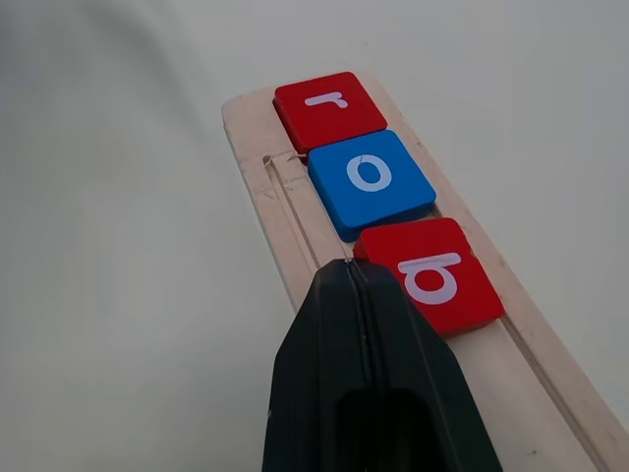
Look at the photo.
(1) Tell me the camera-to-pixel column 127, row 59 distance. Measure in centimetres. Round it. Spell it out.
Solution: eighteen centimetres
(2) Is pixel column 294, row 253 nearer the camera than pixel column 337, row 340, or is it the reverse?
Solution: pixel column 337, row 340
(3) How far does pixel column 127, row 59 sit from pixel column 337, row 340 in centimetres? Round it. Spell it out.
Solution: eighteen centimetres
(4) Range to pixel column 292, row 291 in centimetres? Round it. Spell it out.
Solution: ten centimetres
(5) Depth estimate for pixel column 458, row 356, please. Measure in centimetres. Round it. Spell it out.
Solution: ten centimetres
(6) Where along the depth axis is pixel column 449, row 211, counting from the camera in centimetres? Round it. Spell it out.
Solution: twelve centimetres
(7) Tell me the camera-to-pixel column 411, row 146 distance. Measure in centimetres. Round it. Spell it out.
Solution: thirteen centimetres
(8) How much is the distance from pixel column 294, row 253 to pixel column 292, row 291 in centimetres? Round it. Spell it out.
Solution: one centimetre
